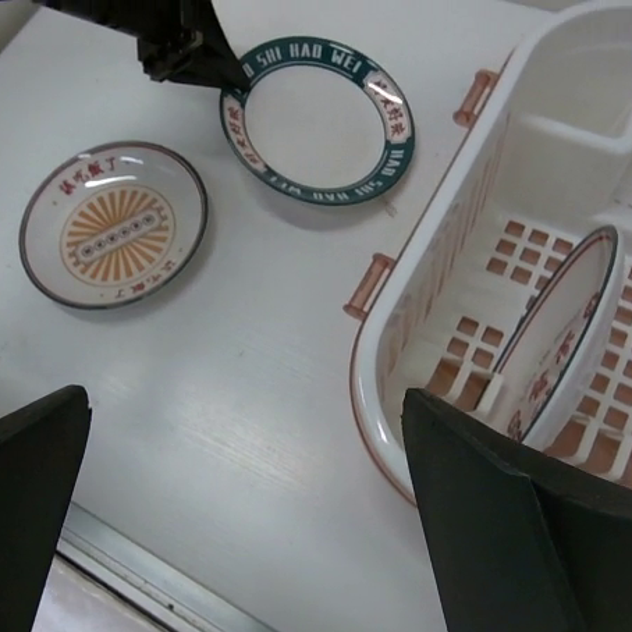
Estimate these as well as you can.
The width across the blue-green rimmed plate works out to 18.1 centimetres.
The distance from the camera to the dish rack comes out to 41.5 centimetres.
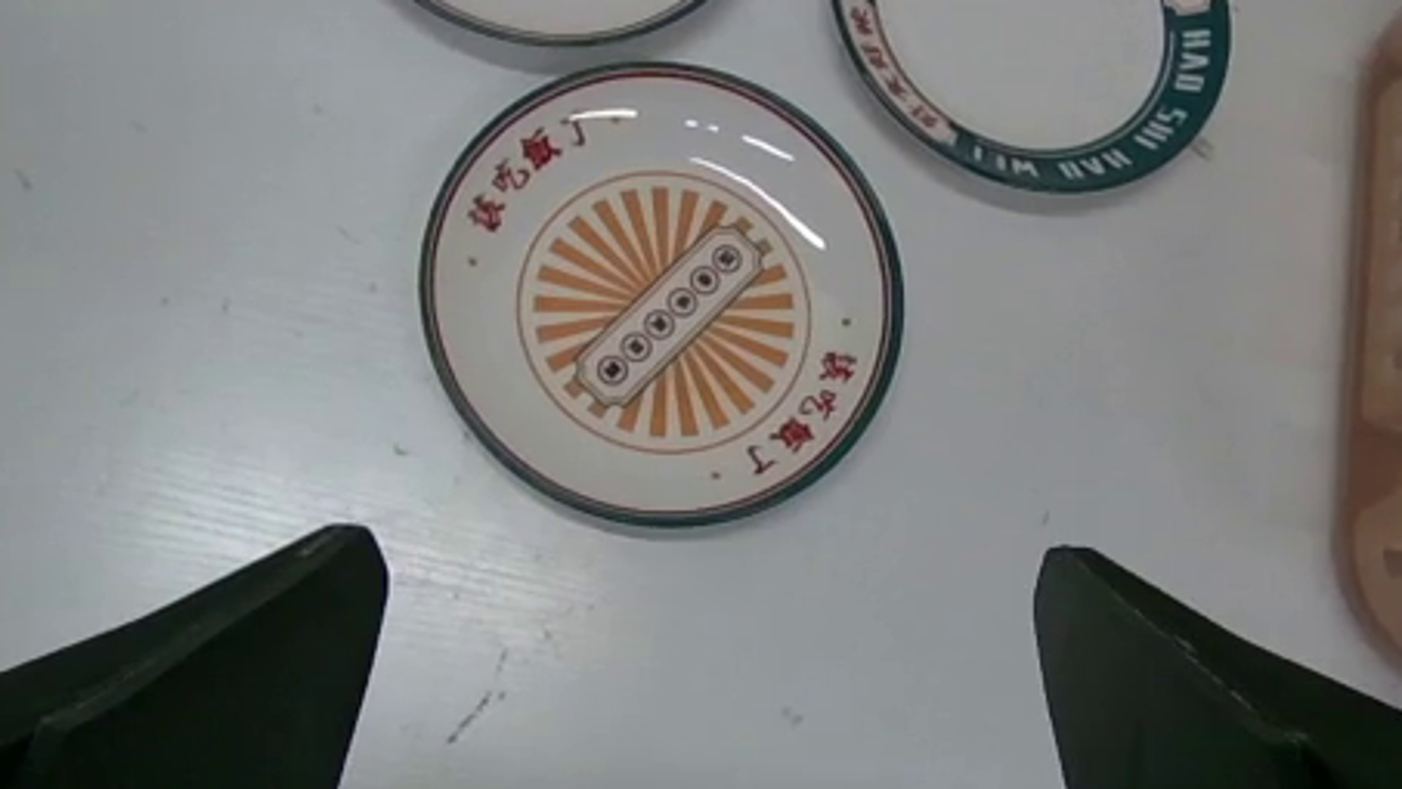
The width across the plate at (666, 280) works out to 19.9 centimetres.
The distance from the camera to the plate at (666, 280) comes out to 51.7 centimetres.
